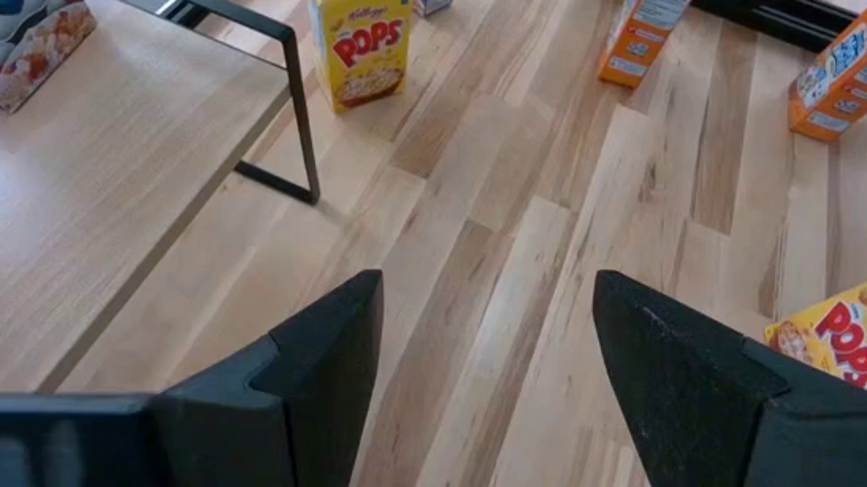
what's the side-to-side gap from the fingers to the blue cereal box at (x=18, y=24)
Left: 22.0 centimetres
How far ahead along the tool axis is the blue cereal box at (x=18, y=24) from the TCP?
16.4 centimetres
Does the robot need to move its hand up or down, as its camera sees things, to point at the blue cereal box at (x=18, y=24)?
Up
